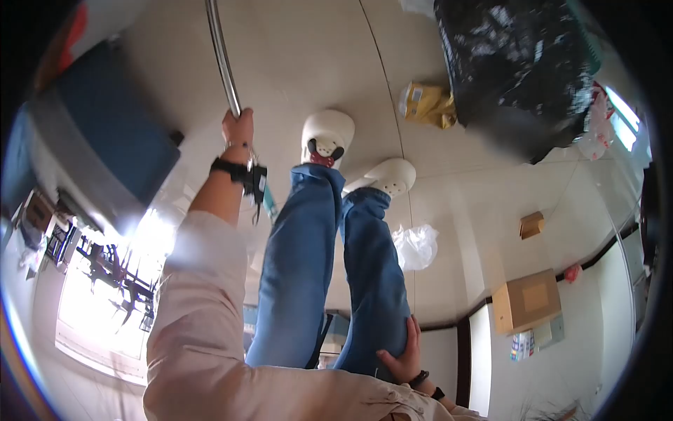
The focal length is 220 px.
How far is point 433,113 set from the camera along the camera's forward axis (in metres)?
0.395

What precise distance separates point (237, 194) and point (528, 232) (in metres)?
1.051

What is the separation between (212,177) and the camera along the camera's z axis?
279mm

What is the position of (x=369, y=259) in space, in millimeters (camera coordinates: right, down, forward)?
(86, 91, 461)

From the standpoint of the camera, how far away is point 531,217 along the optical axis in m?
0.605

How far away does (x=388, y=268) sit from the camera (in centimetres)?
43.7

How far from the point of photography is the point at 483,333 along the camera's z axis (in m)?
1.309

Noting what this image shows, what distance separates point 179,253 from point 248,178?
0.180 m

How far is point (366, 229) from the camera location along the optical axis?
0.505m

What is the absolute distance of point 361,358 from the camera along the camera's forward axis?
0.361 meters

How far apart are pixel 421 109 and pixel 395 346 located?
482 millimetres

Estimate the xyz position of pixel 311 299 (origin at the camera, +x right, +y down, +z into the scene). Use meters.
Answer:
(-0.031, 0.132, 0.331)

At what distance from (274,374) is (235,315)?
0.071 meters

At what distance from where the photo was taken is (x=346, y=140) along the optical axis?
474 millimetres

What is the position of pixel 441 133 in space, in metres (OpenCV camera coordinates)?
(0.267, -0.202, 0.437)

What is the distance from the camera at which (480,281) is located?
159.6cm
